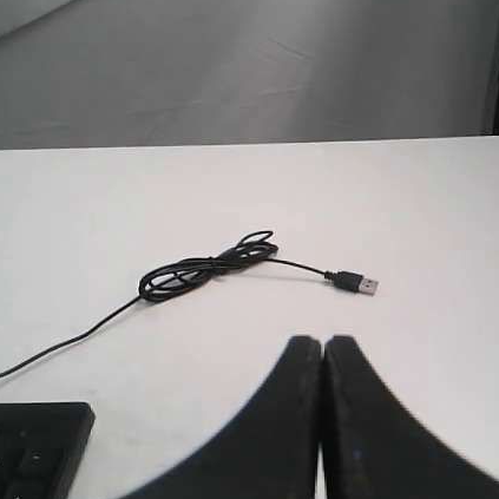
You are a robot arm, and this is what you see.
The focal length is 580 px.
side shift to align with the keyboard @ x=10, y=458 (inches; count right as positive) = -6
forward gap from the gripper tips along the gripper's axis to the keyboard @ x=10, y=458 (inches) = 5
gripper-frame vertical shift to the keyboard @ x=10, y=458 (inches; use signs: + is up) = -5
